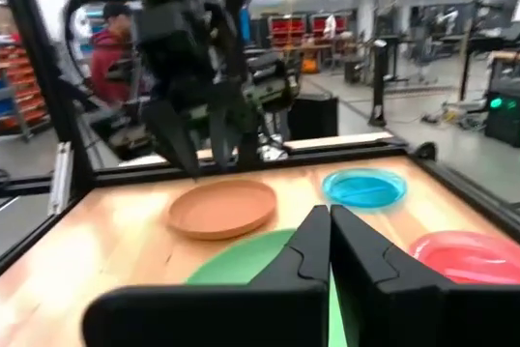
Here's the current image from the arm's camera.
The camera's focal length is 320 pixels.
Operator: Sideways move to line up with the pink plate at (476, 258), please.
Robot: 22.4 cm to the right.
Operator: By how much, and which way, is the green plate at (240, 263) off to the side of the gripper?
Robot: 8.6 cm to the left.
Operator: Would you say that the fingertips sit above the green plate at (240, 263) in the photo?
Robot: Yes.
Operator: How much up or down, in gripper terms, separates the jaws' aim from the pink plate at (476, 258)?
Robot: 19.2 cm down.
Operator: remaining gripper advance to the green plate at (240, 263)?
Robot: 25.4 cm.
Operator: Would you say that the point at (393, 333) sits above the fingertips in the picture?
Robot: No.
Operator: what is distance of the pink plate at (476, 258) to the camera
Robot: 40.9 cm.
